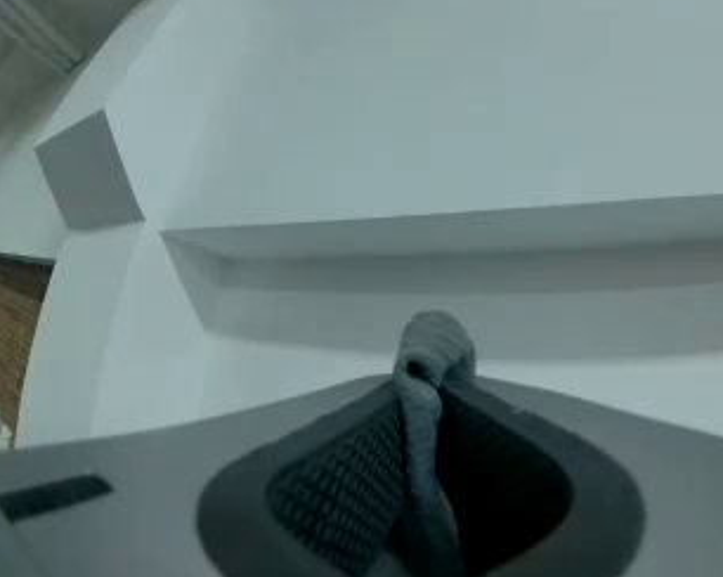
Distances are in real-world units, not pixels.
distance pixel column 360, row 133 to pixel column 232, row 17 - 0.54 m
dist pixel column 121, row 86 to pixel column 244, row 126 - 0.22 m
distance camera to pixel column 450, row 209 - 0.35 m
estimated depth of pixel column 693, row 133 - 0.24 m
